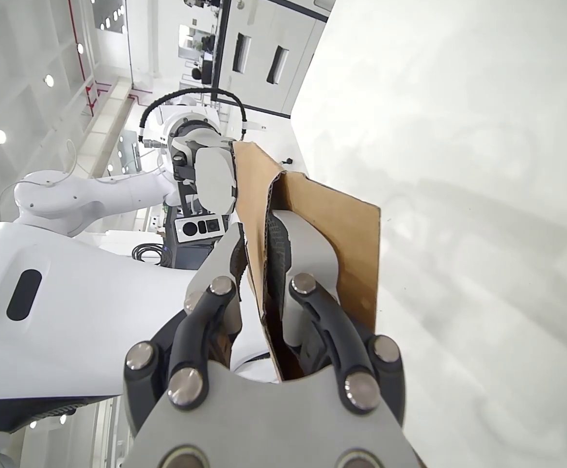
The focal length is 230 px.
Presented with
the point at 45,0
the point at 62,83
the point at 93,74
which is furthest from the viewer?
the point at 93,74

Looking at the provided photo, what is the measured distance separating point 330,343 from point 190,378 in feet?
0.129

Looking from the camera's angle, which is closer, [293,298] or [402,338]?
[293,298]

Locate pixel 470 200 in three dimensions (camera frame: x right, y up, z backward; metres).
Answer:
(0.176, 0.031, -0.213)

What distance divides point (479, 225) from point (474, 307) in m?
0.075

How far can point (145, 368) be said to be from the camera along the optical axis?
64 millimetres

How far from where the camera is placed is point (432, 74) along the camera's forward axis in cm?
25.5

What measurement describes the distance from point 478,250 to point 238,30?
871 millimetres

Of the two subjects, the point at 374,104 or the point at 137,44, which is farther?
the point at 137,44

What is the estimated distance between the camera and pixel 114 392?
0.326m

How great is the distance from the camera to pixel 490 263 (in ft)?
0.638

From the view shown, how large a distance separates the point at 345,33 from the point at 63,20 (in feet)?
22.400

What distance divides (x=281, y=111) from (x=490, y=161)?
2.943 ft

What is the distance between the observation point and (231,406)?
56 mm

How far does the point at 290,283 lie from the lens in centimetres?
8.6

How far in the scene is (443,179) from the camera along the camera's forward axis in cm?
24.0

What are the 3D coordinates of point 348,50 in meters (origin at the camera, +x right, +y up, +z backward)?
(0.120, 0.340, -0.416)

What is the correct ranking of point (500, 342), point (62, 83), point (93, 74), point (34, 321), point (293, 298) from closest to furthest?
1. point (293, 298)
2. point (500, 342)
3. point (34, 321)
4. point (62, 83)
5. point (93, 74)

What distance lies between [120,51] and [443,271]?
7108 mm

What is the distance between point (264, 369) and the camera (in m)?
0.418

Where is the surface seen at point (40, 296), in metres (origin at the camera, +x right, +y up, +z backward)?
(-0.320, -0.082, -0.284)

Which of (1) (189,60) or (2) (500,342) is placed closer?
(2) (500,342)

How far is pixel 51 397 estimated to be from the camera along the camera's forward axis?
265 mm
